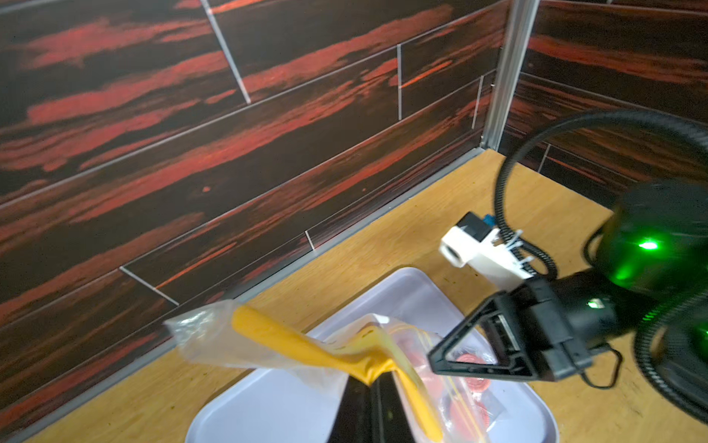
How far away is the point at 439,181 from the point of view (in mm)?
559

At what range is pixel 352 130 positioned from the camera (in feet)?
1.359

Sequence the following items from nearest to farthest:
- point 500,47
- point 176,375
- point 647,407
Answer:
point 647,407 → point 176,375 → point 500,47

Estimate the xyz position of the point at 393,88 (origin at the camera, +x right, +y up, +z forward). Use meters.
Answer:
(0.066, 0.202, 0.413)

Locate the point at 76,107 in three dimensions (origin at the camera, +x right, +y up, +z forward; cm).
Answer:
(-24.3, 9.3, 23.6)

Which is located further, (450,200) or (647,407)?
(450,200)

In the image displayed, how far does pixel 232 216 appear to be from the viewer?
15.06 inches

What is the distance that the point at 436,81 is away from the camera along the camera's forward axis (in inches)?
17.95

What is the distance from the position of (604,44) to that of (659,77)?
3.46 inches

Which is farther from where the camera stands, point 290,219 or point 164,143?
point 290,219

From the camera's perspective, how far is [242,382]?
0.353 metres

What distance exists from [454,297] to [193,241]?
391mm

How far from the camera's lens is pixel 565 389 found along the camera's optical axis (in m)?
0.289

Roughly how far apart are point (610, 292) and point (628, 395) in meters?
0.205

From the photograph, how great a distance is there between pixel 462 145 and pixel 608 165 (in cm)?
27.3

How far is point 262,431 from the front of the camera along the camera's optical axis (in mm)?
316

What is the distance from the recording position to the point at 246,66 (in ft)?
0.943

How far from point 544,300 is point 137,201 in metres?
0.418

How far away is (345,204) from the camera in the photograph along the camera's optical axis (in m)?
0.501

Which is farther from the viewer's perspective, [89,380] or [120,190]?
[89,380]

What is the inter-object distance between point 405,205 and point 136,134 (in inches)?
16.58

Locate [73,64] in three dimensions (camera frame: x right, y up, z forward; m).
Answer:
(-0.230, 0.120, 0.222)

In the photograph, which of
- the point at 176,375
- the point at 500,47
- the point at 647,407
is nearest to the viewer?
the point at 647,407
